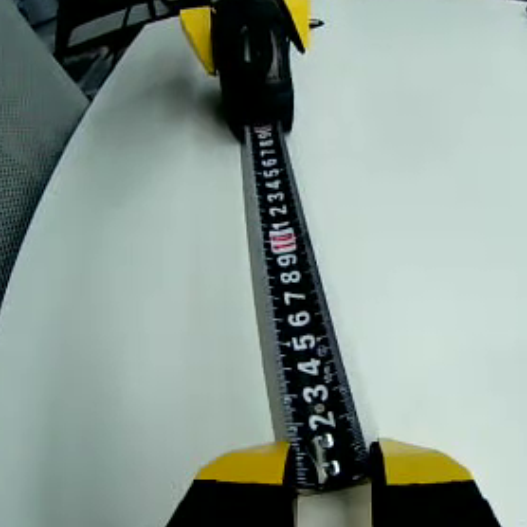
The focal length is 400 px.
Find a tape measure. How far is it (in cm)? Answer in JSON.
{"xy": [304, 368], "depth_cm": 13.1}
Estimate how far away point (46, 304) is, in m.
0.168
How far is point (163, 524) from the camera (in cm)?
10.7
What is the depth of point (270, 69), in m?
0.216
